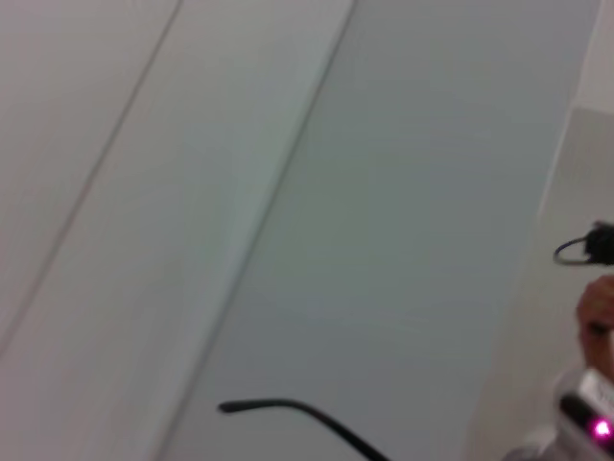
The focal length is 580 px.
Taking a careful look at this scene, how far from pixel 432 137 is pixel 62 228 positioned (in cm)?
55.4

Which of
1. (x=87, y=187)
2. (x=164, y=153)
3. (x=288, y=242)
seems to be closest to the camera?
(x=87, y=187)

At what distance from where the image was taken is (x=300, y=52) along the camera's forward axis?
86.9cm

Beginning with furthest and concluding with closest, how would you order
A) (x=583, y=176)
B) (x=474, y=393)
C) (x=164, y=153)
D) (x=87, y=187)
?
(x=583, y=176) → (x=474, y=393) → (x=164, y=153) → (x=87, y=187)

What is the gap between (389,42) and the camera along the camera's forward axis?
948 mm

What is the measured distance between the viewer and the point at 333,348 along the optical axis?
0.81 meters

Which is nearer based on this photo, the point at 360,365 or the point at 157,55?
the point at 157,55

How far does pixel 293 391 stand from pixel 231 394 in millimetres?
90

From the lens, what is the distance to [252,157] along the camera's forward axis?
0.82 metres

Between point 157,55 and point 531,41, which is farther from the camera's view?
point 531,41

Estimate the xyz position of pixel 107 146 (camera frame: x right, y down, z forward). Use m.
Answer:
(-0.181, -0.082, 0.553)

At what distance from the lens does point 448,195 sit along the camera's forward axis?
2.759ft

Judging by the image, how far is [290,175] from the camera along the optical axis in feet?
2.99

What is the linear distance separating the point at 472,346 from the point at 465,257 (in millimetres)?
120

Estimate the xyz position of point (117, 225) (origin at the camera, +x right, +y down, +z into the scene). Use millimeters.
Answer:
(-187, -8, 601)

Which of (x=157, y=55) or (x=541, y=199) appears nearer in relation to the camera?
(x=157, y=55)

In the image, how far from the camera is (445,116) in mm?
882

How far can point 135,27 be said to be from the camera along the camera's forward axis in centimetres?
54.7

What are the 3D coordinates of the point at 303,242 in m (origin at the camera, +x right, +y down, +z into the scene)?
(0.004, 0.014, 0.872)

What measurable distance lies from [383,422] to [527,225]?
328 mm

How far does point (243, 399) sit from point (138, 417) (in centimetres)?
14.4

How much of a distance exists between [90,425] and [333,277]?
1.211 ft

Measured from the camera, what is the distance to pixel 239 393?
82.9 cm
